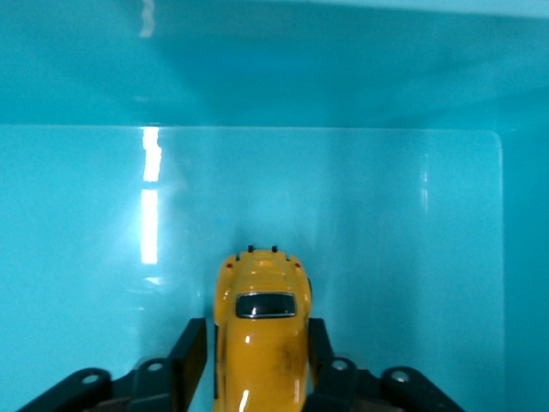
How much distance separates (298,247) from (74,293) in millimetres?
114

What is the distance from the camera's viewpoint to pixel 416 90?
0.133 m

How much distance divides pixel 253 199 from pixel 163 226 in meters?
0.047

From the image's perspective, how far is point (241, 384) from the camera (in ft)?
0.421

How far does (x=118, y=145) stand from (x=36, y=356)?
0.361 ft

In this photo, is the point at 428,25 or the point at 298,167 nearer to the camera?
the point at 428,25

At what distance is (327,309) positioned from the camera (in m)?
0.178

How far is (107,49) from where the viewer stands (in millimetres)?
97

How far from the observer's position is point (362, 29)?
0.091 metres

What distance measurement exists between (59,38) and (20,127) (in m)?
0.094

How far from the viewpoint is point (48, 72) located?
0.361 feet

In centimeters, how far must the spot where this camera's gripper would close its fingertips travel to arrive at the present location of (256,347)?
3.7

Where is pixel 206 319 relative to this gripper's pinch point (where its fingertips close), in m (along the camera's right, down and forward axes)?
(-0.026, -0.006, 0.006)

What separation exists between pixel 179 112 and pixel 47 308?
0.115 m

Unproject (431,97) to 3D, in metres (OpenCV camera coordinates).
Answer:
(0.066, -0.048, 0.140)

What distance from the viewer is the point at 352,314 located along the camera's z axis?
7.08 inches

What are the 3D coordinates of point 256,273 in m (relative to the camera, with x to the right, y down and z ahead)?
(-0.009, 0.028, 0.144)

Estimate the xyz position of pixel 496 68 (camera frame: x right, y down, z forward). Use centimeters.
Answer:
(7.6, -4.9, 11.5)

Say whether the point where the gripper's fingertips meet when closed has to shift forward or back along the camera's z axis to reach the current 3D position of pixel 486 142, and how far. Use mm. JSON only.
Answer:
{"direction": "forward", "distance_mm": 27}

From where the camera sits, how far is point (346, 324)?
0.180 metres

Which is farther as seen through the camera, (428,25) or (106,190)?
(106,190)

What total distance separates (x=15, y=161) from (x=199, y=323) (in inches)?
4.62

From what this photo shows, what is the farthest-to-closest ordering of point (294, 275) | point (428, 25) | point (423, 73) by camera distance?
point (294, 275) > point (423, 73) > point (428, 25)

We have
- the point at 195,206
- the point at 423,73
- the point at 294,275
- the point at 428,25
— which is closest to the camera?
the point at 428,25

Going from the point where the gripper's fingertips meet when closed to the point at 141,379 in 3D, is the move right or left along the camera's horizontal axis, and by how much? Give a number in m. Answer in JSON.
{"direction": "left", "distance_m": 0.034}

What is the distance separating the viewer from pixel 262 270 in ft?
0.476

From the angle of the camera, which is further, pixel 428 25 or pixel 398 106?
pixel 398 106
